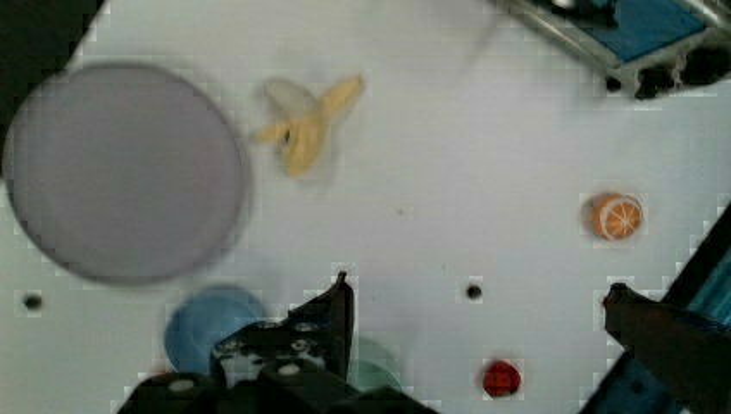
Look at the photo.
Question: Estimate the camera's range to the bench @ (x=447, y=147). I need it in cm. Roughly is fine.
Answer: about 46 cm

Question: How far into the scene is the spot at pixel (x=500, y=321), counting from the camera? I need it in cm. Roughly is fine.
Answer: about 47 cm

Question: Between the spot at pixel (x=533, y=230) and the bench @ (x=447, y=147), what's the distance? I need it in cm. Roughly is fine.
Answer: about 10 cm

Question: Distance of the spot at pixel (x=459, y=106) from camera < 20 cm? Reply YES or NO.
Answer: NO

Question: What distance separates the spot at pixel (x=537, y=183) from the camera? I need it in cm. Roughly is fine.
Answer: about 46 cm

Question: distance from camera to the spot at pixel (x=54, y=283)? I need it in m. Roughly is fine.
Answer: about 0.44 m

